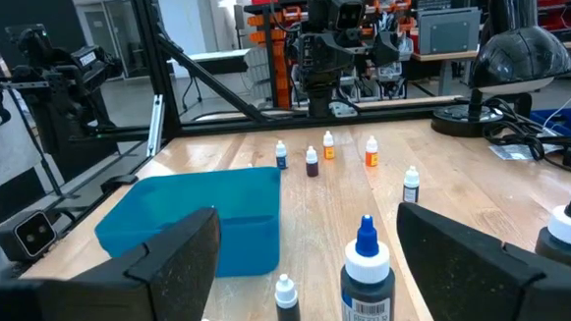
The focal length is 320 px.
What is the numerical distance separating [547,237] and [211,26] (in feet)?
15.57

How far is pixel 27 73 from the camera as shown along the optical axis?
60.5 cm

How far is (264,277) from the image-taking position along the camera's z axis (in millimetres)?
319

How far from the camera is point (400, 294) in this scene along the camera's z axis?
28.5 centimetres

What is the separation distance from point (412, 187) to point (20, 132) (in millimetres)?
2857

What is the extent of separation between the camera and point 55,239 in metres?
0.41

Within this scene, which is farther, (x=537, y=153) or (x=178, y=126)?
(x=178, y=126)

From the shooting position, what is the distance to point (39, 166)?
2.50 meters

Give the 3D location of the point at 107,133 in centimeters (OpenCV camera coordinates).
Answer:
(-46.5, -6.9, 81.7)

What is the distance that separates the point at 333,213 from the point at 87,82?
27.96 inches

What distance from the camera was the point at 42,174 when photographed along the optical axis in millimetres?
2521

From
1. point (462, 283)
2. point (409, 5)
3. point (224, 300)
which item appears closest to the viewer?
point (462, 283)

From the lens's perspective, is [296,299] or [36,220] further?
[36,220]

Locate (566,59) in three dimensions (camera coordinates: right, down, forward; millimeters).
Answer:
(391, -141, 446)

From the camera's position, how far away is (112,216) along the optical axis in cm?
32.1

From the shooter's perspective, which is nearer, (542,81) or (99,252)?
(99,252)

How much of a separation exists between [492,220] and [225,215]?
32.2 centimetres

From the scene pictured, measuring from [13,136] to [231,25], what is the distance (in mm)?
3018

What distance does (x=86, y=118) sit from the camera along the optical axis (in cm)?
76.8

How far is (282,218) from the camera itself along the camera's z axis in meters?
0.42

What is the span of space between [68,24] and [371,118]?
10.610ft

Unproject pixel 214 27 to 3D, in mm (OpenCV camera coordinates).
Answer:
(-990, -1852, 4406)

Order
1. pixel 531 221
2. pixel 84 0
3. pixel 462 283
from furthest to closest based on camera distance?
1. pixel 84 0
2. pixel 531 221
3. pixel 462 283
